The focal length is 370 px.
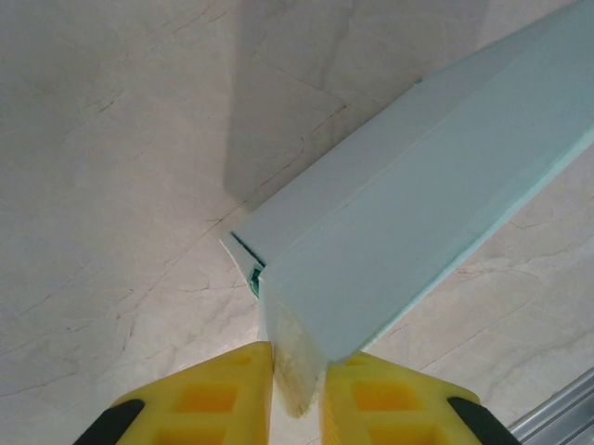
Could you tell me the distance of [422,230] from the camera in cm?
8.8

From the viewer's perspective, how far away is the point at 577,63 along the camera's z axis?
104 millimetres

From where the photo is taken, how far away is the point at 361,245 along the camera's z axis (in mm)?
90

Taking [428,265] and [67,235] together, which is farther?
[67,235]

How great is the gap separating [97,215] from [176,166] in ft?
0.156

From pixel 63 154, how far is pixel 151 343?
0.110 m

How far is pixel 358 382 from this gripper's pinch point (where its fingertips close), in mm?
27

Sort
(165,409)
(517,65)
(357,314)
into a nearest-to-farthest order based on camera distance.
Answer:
1. (165,409)
2. (357,314)
3. (517,65)

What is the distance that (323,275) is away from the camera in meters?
0.088

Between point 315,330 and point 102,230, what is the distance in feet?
0.494

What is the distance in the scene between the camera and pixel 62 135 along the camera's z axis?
0.580ft

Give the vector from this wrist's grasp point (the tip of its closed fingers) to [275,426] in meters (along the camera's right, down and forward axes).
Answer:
(-0.011, 0.095, 0.140)

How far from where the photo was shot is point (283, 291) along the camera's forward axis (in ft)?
0.290

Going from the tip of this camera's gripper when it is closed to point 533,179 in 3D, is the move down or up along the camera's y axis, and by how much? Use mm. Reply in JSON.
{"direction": "up", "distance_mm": 46}

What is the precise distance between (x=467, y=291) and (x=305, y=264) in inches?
8.11

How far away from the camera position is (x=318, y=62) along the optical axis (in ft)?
0.665

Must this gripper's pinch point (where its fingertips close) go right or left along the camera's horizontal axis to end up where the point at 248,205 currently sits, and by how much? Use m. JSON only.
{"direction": "left", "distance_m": 0.025}

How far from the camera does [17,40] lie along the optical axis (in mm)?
166

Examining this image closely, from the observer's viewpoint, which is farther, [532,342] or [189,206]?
[532,342]

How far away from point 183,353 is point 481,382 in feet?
0.717

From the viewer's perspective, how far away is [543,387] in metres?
0.288

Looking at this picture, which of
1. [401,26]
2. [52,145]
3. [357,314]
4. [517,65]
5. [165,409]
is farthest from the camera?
[401,26]

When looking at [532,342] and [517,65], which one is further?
[532,342]

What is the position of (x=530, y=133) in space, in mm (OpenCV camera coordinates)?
(64, -24, 96)

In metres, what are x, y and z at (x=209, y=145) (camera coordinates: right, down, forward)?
(-0.044, -0.042, 0.195)

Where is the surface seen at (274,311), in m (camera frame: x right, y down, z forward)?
(-0.004, 0.022, 0.092)
